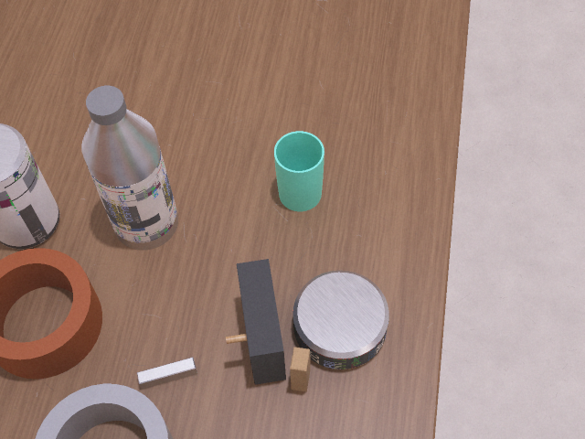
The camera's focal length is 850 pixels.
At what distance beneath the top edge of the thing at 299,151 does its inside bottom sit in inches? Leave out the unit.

3

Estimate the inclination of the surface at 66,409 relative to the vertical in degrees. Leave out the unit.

90

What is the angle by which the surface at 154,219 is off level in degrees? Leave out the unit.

90

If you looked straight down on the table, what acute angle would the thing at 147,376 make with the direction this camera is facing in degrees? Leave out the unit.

76

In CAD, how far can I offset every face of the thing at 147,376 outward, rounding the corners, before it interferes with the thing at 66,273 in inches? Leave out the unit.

2

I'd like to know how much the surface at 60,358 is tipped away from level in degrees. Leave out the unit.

90

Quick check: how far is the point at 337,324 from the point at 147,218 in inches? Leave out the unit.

8

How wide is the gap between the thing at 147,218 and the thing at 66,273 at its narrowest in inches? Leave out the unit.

2

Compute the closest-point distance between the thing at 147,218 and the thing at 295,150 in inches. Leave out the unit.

4

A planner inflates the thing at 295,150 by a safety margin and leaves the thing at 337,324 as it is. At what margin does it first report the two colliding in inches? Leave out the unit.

3

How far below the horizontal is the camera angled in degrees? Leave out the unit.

60

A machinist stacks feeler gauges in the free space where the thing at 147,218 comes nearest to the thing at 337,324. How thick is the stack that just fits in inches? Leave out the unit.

6

